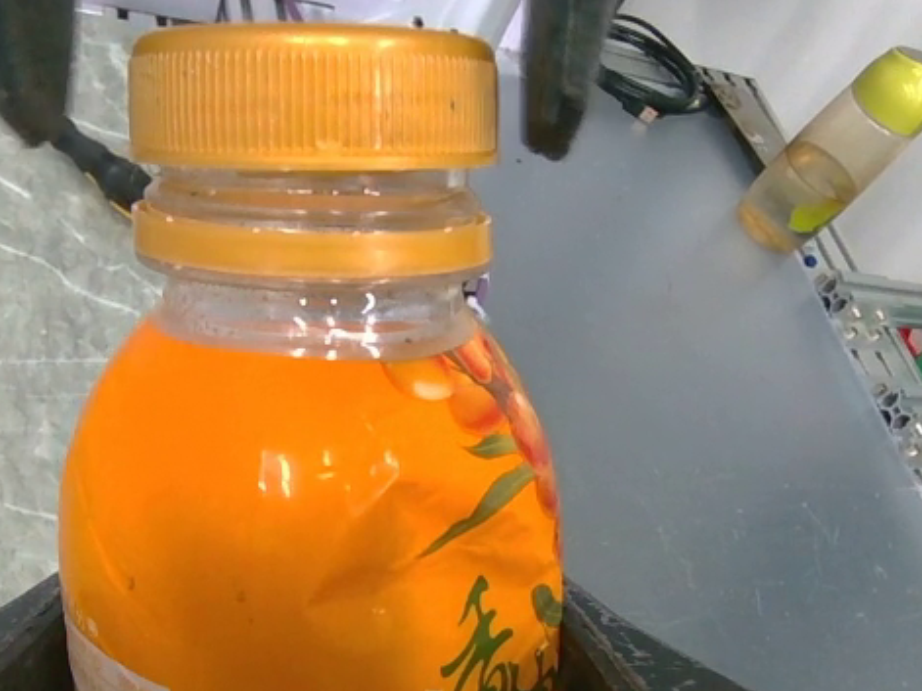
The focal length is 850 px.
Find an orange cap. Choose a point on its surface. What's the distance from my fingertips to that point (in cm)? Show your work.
Where the fingertips would meet: at (327, 566), depth ≈ 14.9 cm
Orange cap: at (263, 98), depth ≈ 7.5 cm
Ahead = object depth - fingertip depth = 7.5 - 14.9 = -7.4 cm
Right of the fingertips ≈ -0.3 cm
Down from the fingertips ≈ -5.0 cm
Total distance = √(ahead² + right² + down²) = √((-7.4)² + (-0.3)² + (-5.0)²) = 8.9 cm
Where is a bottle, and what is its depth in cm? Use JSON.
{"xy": [310, 509], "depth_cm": 8.1}
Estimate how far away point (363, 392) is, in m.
0.084
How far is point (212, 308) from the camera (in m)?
0.085
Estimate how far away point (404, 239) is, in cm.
8.1
